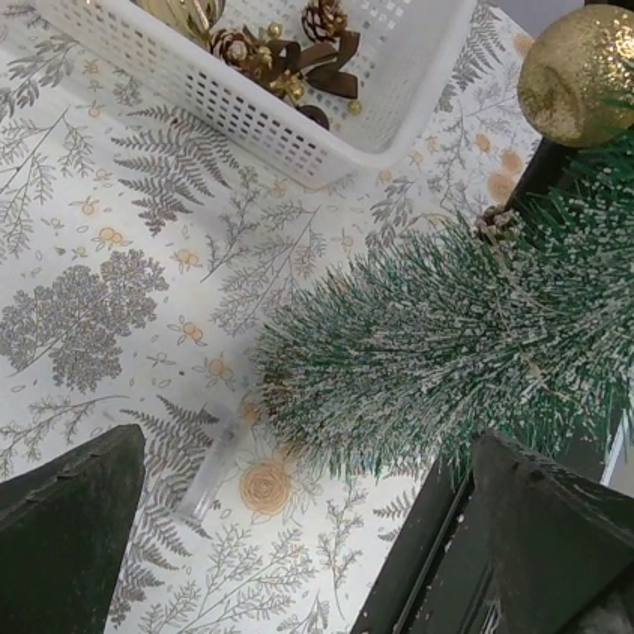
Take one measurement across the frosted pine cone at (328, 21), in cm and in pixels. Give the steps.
Physical size ≈ 4.2 cm
Opposite edges: (302, 21), (347, 21)
Apparent size = 347 − 302 = 45 px
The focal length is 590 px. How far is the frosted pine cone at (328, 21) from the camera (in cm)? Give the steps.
Depth = focal length × physical size ÷ apparent size = 590 × 4.2 ÷ 45 = 55.1 cm
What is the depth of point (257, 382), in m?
0.462
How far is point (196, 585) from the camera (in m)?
0.406
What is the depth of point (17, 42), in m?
0.465
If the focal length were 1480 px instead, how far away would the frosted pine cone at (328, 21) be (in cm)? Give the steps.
Depth = focal length × physical size ÷ apparent size = 1480 × 4.2 ÷ 45 = 138.1 cm
